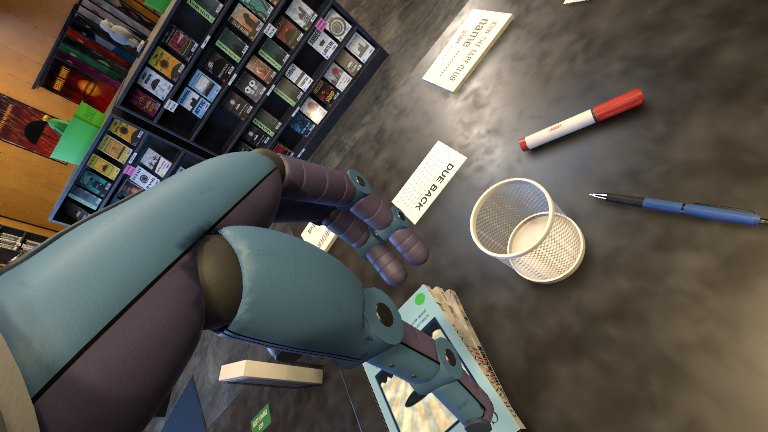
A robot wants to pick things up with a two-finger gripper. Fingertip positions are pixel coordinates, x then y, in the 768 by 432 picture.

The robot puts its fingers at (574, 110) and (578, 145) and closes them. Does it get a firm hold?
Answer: Yes

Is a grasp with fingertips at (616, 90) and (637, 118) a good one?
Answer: No

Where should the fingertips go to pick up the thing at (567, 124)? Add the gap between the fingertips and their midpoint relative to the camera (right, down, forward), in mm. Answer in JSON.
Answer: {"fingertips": [[577, 110], [583, 141]], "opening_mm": 48, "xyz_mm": [235, -108, 437]}

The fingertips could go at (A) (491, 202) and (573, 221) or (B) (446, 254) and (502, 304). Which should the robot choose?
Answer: A

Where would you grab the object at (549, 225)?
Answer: [[490, 259], [553, 194]]

